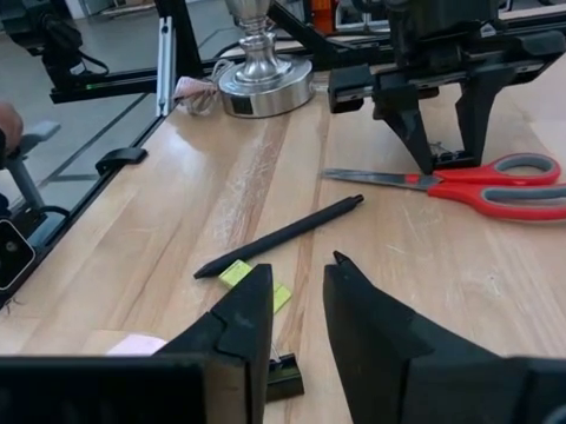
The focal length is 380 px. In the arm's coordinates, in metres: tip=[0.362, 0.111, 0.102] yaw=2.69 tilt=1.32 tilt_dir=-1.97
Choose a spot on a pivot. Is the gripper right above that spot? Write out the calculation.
Pivot: at (426, 178)
Going straight down, the gripper lands: below the picture
Offset right in the picture ≈ 0.105 m
Offset up in the picture ≈ 0.191 m
Picture right, in the arm's axes = (cos(yaw), sin(yaw)) = (cos(2.69), sin(2.69)) = (-0.900, 0.436)
Picture up, in the arm's axes = (-sin(yaw), cos(yaw)) = (-0.436, -0.900)
Move = offset right × picture right + offset up × picture up = 0.105 × (-0.900, 0.436) + 0.191 × (-0.436, -0.900) = (-0.178, -0.126) m
Goal = tip + move = (0.362, 0.111) + (-0.178, -0.126) = (0.184, -0.015) m
Distance to move = √((-0.178)² + (-0.126)²) = 0.218 m
Lined up (within 0.02 m)? 0.218 ≥ 0.02, so no
